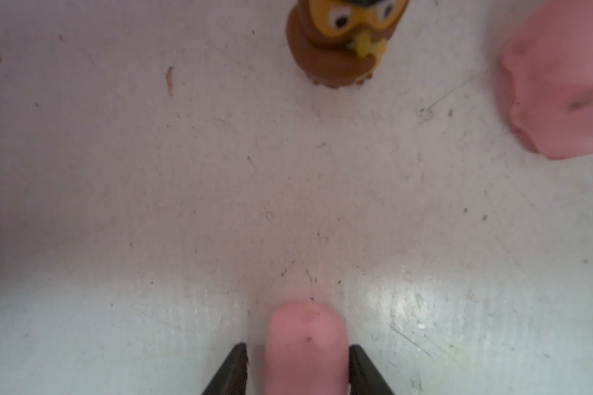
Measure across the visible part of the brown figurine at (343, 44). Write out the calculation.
Real size ≈ 2.6 cm
Endpoints: (289, 44), (386, 44)
Size in the image = 386 - 289 = 97 px
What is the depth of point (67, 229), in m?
0.100
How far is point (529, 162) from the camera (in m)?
0.089
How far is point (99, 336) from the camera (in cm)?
10.5
